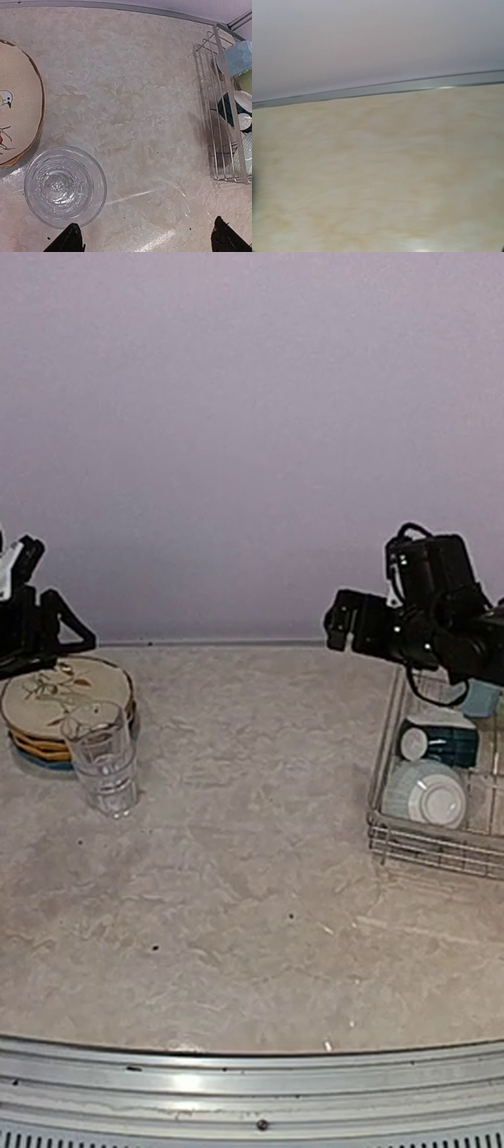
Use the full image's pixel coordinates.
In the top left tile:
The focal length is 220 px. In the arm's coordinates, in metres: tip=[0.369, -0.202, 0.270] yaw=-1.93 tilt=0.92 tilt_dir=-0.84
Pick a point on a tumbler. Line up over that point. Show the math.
Tumbler: pixel (65, 186)
Where the gripper would land: (59, 206)
Offset right in the picture ≈ 0.008 m
Offset up in the picture ≈ 0.032 m
Picture right, in the arm's axes = (cos(yaw), sin(yaw)) = (cos(-1.93), sin(-1.93)) = (-0.352, -0.936)
Picture up, in the arm's axes = (-sin(yaw), cos(yaw)) = (0.936, -0.352)
Move = offset right * picture right + offset up * picture up = 0.008 * (-0.352, -0.936) + 0.032 * (0.936, -0.352) = (0.027, -0.019) m
Goal = tip + move = (0.369, -0.202) + (0.027, -0.019) = (0.396, -0.221) m
Length of the move = sqrt(0.027^2 + (-0.019)^2) = 0.033 m
Lined up already (within 0.02 m)? 0.033 >= 0.02, so no
